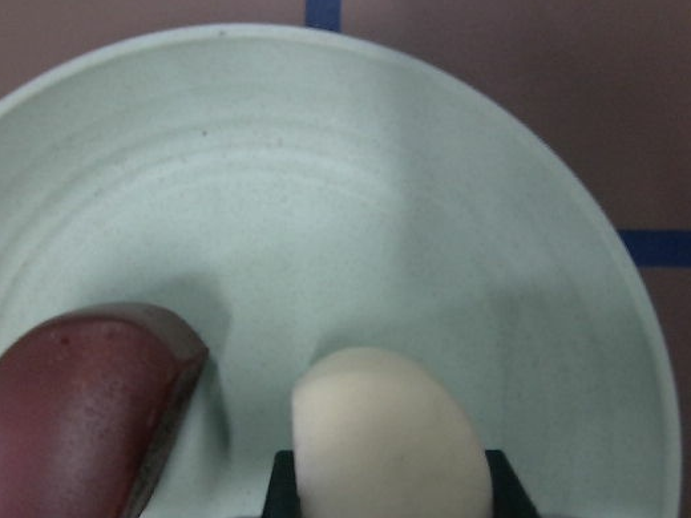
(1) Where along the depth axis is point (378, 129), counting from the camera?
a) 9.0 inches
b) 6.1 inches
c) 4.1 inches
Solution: b
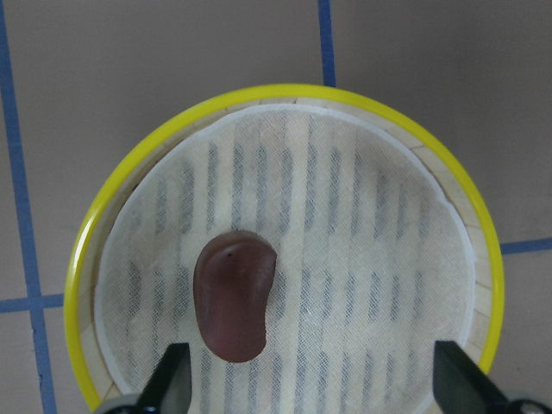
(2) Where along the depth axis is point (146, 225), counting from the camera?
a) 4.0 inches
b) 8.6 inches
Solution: b
